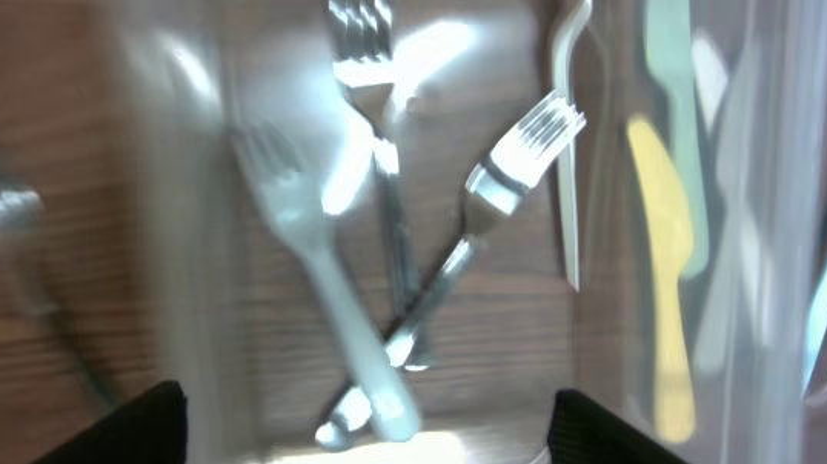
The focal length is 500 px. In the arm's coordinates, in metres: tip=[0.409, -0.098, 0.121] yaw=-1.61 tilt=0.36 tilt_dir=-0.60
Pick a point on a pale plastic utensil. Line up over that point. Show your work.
Pale plastic utensil: at (664, 197)
Spot straight below the gripper: (310, 259)
Gap right in the picture ≈ 0.171 m
Gap up in the picture ≈ 0.028 m
Picture right, in the arm's axes = (cos(yaw), sin(yaw)) = (cos(-1.61), sin(-1.61)) = (-0.039, -0.999)
Picture up, in the arm's axes = (-sin(yaw), cos(yaw)) = (0.999, -0.039)
Move = gap right × picture right + gap up × picture up = 0.171 × (-0.039, -0.999) + 0.028 × (0.999, -0.039) = (0.021, -0.172) m
New position = tip + move = (0.409, -0.098) + (0.021, -0.172) = (0.430, -0.270) m
Length of the move = √(0.021² + (-0.172)²) = 0.173 m
Lined up before the move (within 0.02 m)? 0.173 ≥ 0.02, so no
